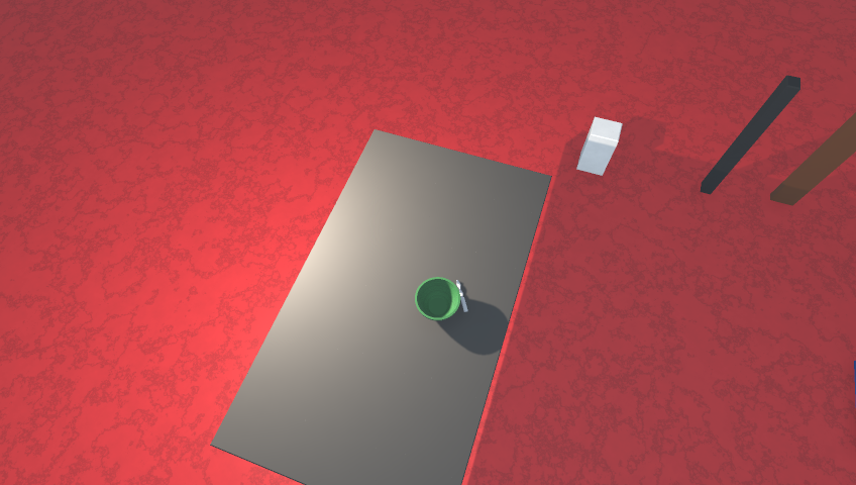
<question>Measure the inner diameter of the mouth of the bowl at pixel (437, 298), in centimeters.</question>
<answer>9.1 centimeters</answer>
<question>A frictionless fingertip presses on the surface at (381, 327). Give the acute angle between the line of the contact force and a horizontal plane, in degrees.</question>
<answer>90 deg</answer>
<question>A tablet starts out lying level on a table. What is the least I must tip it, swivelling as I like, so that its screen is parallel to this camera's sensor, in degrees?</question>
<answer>28 deg</answer>
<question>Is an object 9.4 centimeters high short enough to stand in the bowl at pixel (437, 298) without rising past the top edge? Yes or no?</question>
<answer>no</answer>
